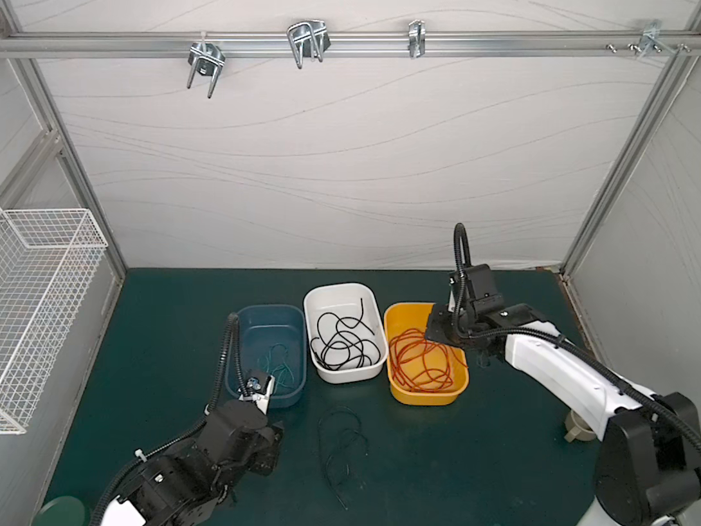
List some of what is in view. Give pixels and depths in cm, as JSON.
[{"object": "black cable", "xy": [331, 469], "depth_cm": 90.0}]
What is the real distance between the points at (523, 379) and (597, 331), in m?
0.691
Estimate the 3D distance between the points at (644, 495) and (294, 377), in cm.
66.2
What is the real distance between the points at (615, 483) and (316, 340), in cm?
64.8
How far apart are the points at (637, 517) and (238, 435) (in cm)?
42.5
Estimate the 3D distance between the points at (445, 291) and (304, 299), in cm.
42.4
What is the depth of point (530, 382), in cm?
62.2
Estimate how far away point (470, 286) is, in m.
0.702
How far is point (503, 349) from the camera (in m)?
0.646
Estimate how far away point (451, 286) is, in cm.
72.6
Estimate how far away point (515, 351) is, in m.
0.626
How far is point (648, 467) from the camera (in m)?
0.469
